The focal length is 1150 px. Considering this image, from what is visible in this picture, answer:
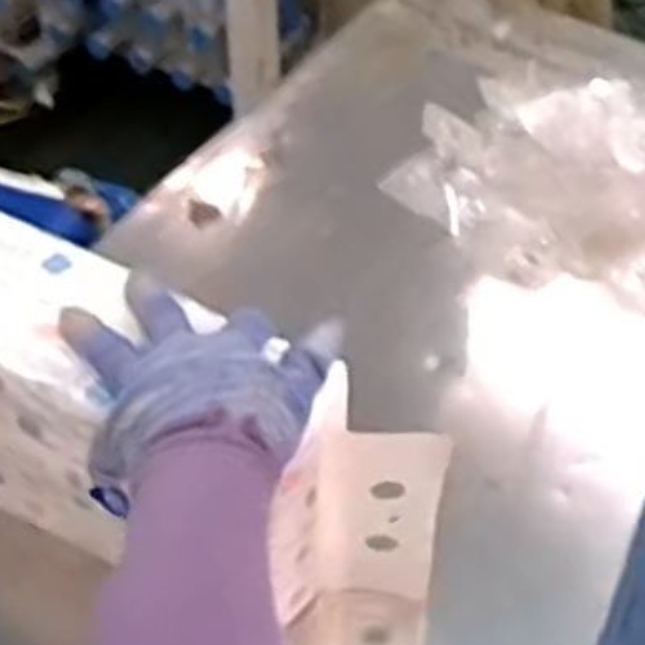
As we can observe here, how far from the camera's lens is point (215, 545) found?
397mm

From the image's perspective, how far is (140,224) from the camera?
89.7cm

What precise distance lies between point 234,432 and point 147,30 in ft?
4.772

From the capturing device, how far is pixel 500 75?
0.993 metres

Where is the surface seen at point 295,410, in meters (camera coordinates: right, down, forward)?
(-0.012, 0.040, 0.518)

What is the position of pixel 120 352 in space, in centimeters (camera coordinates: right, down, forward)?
(-9.7, 1.5, 56.6)

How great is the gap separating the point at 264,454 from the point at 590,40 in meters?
0.712

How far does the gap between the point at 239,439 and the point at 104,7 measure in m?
1.474

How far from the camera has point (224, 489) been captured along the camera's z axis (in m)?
0.430

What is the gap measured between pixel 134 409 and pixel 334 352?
0.104m

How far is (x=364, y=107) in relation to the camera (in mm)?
980

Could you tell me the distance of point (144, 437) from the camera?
50.7 centimetres

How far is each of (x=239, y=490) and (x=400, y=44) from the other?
689mm

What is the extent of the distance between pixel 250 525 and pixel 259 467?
0.121ft

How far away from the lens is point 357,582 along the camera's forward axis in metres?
0.650

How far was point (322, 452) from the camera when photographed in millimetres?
560

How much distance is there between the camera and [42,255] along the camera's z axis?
0.630 m

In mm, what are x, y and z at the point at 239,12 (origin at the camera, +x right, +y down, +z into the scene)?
(-111, -419, 1606)
